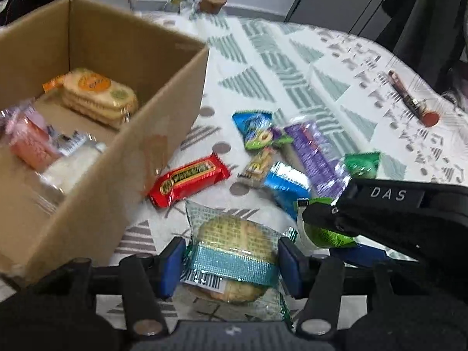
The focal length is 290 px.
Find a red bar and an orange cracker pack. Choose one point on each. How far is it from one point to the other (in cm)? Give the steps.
Red bar: pixel (189, 180), depth: about 22.7 cm
Orange cracker pack: pixel (100, 95), depth: about 22.8 cm
Offset across the image: about 11.1 cm
Depth offset = 22.8 - 22.7 = 0.1 cm
Total distance = sqrt(offset across the image^2 + depth offset^2) = sqrt(11.1^2 + 0.1^2) = 11.1 cm
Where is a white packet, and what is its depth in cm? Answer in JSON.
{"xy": [69, 168], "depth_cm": 17.7}
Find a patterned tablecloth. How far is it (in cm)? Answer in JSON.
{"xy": [273, 72], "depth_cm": 38.5}
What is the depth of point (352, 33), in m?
1.20
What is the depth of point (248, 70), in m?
0.37
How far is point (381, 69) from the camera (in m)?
0.54
